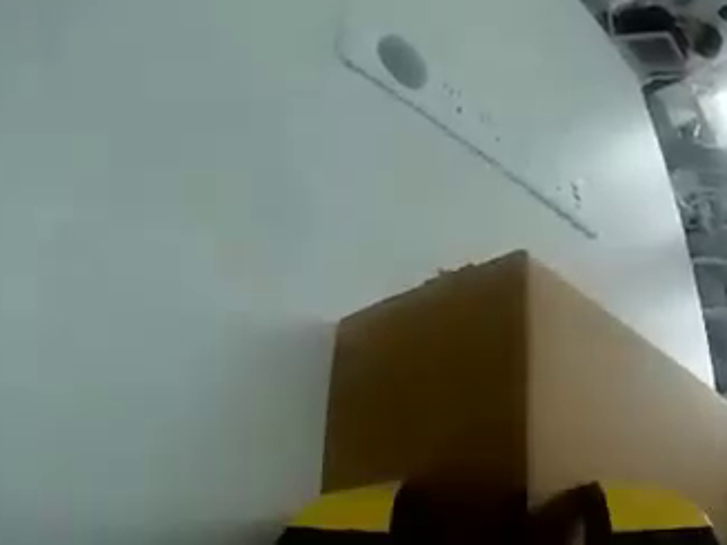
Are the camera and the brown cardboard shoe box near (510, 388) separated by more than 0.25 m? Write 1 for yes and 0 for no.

0

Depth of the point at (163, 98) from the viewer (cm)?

17.1 cm.

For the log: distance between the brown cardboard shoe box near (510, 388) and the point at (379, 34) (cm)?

24.4 cm.

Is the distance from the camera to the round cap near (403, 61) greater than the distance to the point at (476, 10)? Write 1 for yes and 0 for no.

0

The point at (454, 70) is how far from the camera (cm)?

32.1 cm.

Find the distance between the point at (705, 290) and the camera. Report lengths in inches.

73.7 in.

